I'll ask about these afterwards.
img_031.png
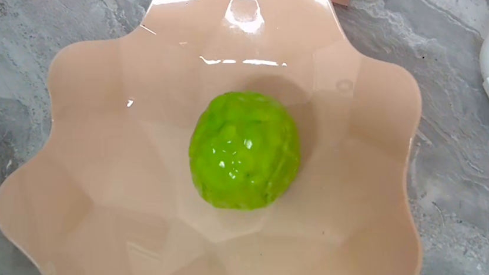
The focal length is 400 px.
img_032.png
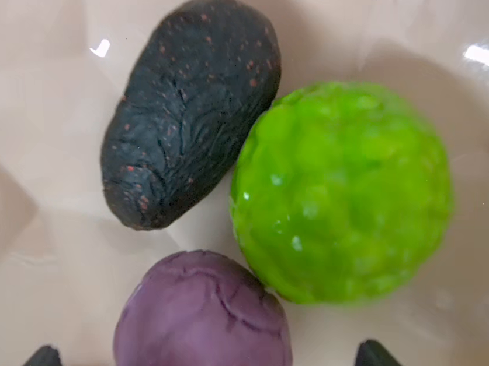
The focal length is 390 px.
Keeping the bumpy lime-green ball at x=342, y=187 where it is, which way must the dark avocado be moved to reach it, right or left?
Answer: right
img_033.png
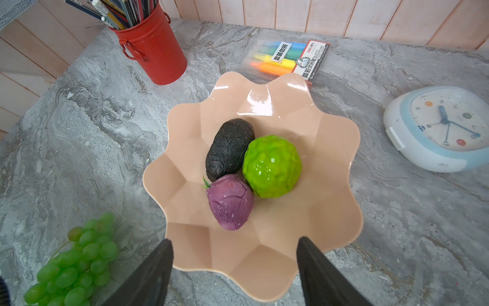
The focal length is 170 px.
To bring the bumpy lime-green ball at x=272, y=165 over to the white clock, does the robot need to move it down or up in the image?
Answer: up
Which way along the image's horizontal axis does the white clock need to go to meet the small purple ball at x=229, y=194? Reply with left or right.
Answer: left
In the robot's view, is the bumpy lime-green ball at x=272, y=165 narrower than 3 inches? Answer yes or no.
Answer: yes
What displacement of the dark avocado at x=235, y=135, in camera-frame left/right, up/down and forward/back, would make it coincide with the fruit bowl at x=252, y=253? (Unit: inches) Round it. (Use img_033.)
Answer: 1 inch to the right, 5 inches down and 1 inch back
